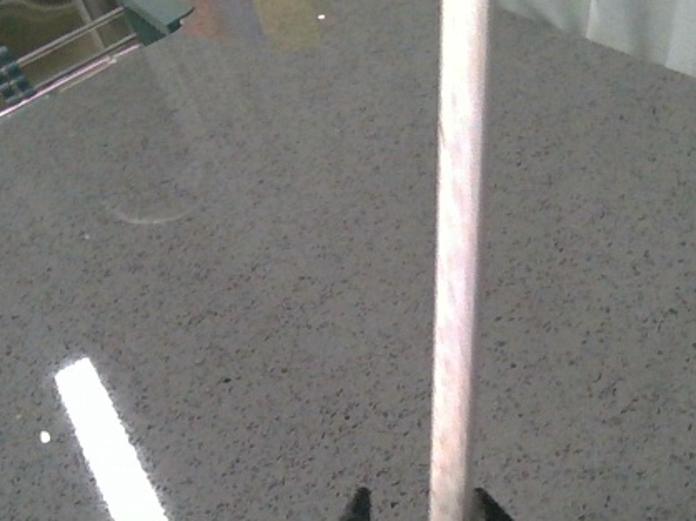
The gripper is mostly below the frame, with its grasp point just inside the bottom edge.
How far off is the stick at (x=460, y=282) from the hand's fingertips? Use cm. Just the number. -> 3.7
